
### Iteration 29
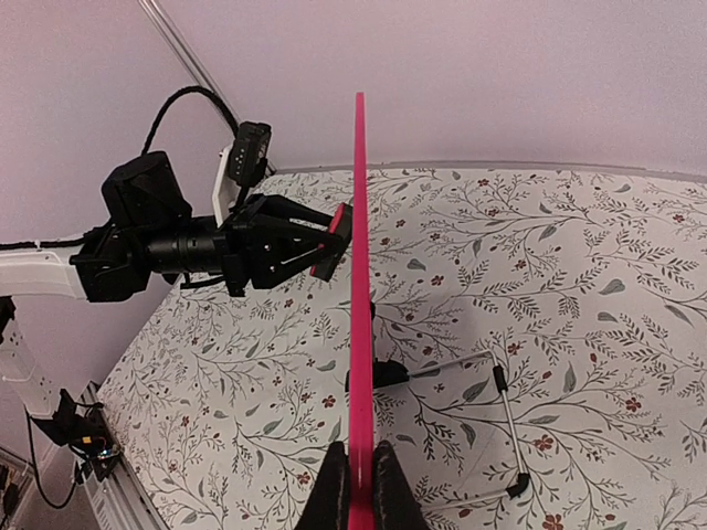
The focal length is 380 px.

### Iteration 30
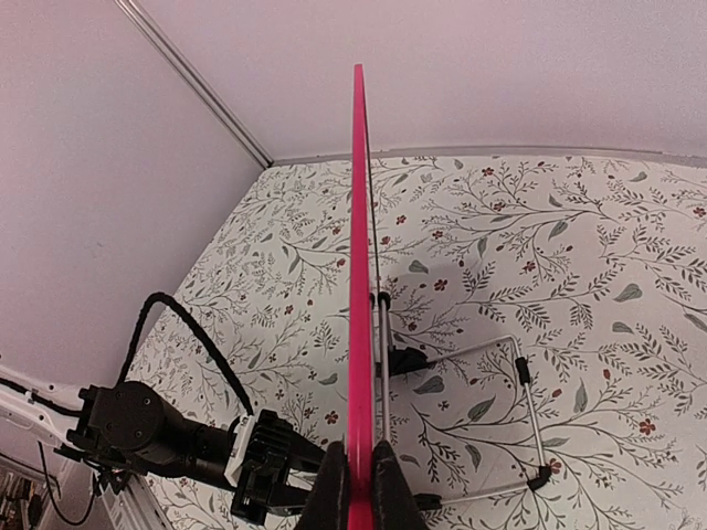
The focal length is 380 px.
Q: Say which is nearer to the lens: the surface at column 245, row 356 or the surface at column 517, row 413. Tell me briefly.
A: The closer one is the surface at column 517, row 413.
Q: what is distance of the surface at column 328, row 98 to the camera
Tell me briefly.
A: The surface at column 328, row 98 sits about 0.655 m away.
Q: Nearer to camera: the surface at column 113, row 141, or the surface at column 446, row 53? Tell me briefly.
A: The surface at column 446, row 53 sits closer.
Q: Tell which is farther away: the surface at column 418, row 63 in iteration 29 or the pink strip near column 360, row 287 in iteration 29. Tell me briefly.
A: That's the surface at column 418, row 63 in iteration 29.
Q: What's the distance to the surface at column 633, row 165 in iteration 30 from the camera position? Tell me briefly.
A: It's about 0.377 m away.
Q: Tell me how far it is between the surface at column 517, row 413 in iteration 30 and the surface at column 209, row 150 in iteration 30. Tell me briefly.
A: Estimated: 0.869 m.
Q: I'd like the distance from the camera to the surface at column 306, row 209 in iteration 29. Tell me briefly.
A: 0.352 m, roughly.
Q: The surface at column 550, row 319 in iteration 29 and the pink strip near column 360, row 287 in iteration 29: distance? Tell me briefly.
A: Approximately 0.314 m.
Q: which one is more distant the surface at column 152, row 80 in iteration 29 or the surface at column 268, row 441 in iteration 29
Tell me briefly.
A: Looks like the surface at column 152, row 80 in iteration 29.
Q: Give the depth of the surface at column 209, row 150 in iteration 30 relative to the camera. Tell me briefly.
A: About 0.865 m.
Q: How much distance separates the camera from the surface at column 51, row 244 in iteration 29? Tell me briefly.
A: Approximately 0.319 m.
